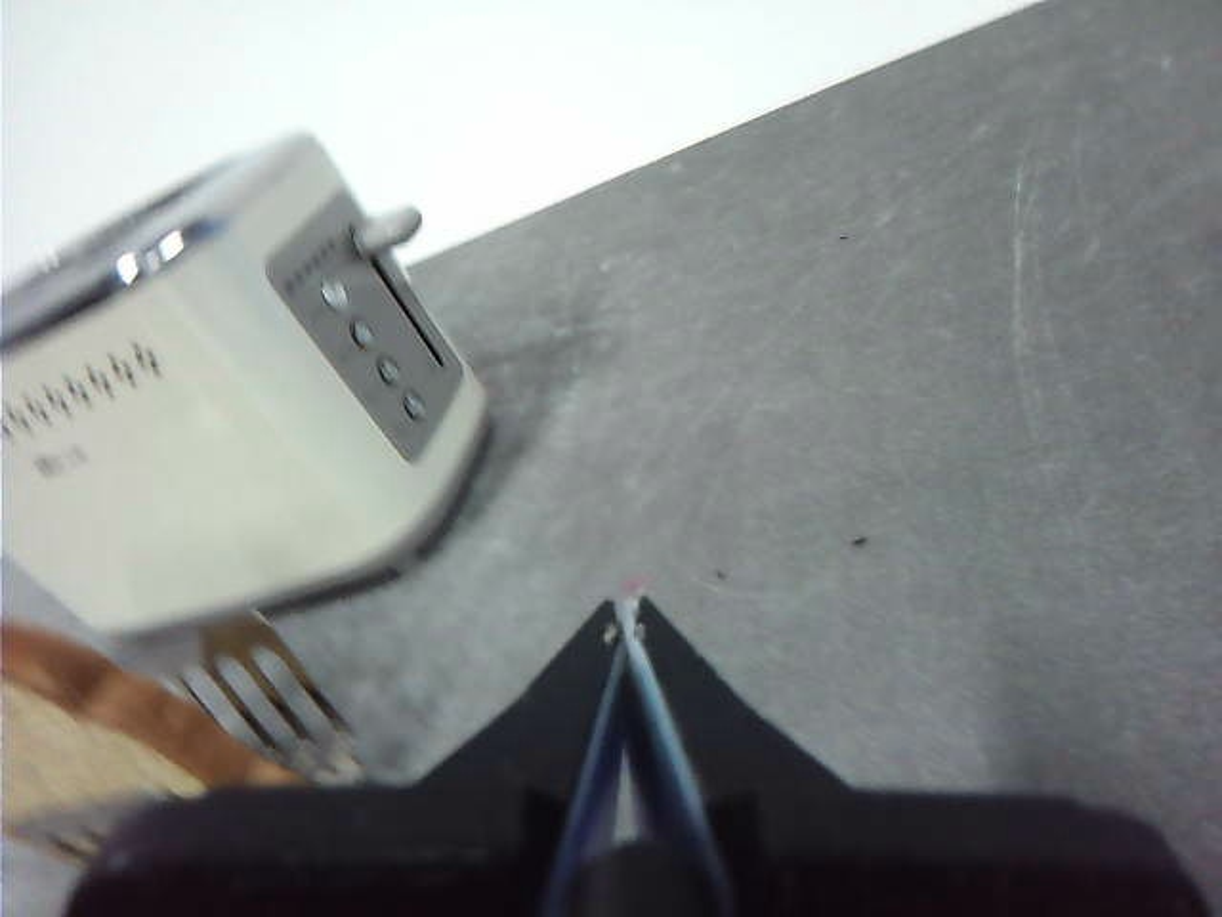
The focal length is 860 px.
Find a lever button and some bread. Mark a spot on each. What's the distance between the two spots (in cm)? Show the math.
Lever button: at (396, 224), depth ≈ 39.3 cm
Bread: at (75, 736), depth ≈ 25.6 cm
Offset across the image ≈ 19.8 cm
Depth offset = 39.3 - 25.6 = 13.7 cm
Distance = √(offset across the image² + depth offset²) = √(19.8² + 13.7²) = 24.1 cm
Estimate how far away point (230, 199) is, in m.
0.349
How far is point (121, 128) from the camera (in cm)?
84.2
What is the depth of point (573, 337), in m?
0.551
